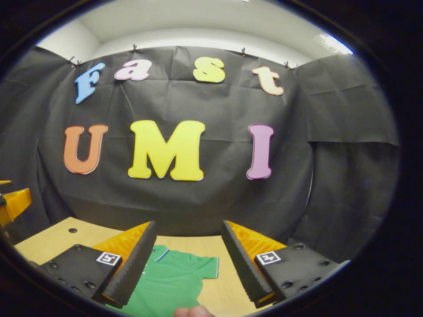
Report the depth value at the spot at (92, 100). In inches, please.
20
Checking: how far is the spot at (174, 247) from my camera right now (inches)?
20
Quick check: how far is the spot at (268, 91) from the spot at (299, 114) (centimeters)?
27
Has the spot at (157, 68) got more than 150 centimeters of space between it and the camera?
Nope
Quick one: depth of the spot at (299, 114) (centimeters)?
79
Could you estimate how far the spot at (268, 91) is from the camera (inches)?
31
